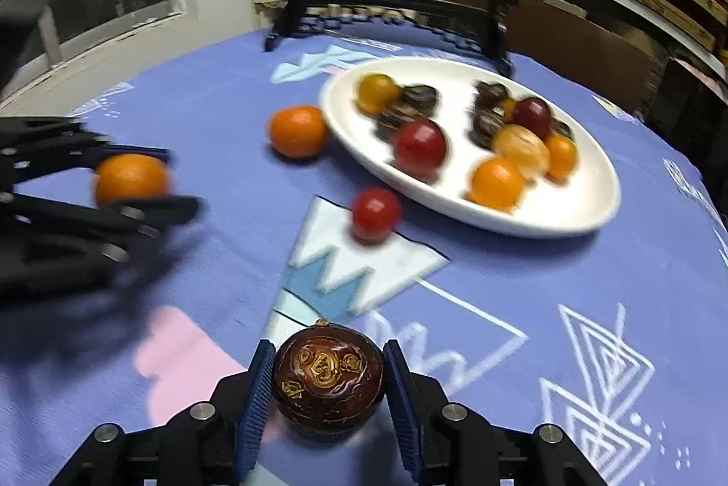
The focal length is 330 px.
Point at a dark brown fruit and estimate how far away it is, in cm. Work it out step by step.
Pixel: (328, 379)
Opposite edges: (274, 371), (383, 383)
Size in the image = sqrt((383 - 274)^2 + (383 - 371)^2) = 110 px
True size: about 3.7 cm
Distance from the camera = focal length * true size / size in the image = 330 * 3.7 / 110 = 11.1 cm
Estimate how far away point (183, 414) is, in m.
0.072
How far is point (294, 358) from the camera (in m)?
0.109
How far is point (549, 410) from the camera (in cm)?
12.3
